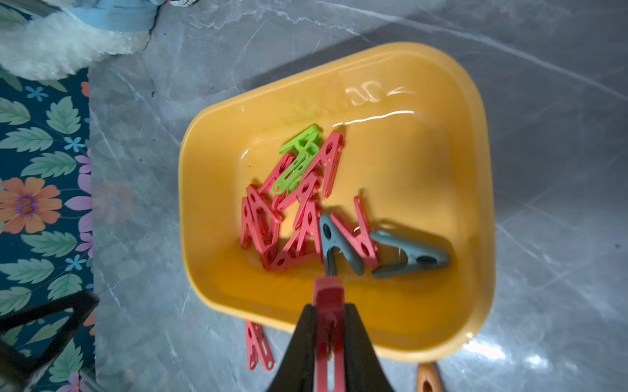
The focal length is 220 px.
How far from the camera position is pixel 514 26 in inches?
5.87

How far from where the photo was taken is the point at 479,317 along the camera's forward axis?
0.105 metres

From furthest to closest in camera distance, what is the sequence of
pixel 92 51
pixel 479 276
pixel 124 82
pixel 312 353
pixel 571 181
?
pixel 124 82, pixel 92 51, pixel 571 181, pixel 479 276, pixel 312 353

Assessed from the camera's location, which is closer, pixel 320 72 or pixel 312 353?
pixel 312 353

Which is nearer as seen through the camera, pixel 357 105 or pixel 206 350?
pixel 357 105

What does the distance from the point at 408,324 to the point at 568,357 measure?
102mm

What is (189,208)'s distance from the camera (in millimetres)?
208

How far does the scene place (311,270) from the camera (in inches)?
8.38

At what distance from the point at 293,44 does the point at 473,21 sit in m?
0.158

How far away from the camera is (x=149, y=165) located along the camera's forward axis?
36.1 centimetres

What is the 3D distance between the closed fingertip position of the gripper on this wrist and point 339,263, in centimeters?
10.9

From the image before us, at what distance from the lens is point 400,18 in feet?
0.597

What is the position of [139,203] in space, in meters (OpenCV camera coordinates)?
(-0.312, 0.019, 0.375)

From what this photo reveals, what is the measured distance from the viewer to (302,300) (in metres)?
0.183

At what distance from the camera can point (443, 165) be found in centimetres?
16.5

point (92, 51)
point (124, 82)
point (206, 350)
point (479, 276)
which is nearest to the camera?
point (479, 276)

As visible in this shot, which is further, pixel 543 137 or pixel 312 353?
pixel 543 137

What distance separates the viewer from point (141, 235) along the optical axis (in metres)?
0.373

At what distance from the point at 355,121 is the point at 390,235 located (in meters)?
0.096

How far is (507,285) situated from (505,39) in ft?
0.522

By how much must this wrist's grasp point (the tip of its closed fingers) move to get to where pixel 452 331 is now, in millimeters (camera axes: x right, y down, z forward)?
(67, 17, 19)

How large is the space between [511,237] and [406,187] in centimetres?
7.5

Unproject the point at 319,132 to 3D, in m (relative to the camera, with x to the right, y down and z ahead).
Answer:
(-0.003, -0.052, 0.209)

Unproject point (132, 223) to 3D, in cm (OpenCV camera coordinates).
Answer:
(-33.3, 5.3, 38.6)

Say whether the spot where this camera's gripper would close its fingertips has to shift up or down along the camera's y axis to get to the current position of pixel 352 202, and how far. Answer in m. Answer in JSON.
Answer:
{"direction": "up", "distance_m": 0.041}

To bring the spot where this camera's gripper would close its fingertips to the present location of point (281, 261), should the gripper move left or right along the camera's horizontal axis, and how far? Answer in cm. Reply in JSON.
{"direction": "left", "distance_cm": 4.2}

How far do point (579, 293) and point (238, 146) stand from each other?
0.294 meters
